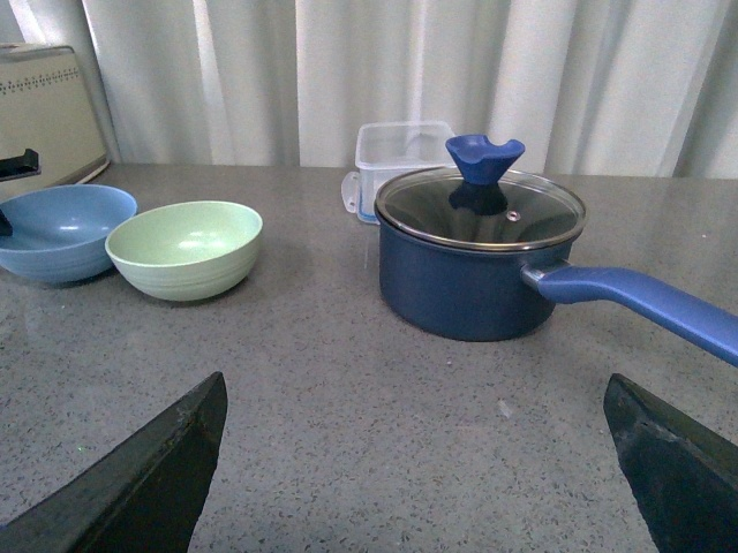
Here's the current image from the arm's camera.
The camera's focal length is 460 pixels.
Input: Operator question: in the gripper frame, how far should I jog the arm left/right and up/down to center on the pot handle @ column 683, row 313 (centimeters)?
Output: Right: 15.6 centimeters, down: 6.4 centimeters
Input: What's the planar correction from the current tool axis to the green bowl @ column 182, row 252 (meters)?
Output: Left: 0.201 meters, down: 0.140 meters
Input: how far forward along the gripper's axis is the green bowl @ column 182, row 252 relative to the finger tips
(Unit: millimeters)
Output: 347 millimeters
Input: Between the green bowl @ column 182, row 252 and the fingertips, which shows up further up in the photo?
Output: The green bowl @ column 182, row 252
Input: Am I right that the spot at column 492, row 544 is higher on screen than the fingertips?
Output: No
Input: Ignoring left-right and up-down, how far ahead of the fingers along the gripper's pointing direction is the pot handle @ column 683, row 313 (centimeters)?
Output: 12.3 centimeters
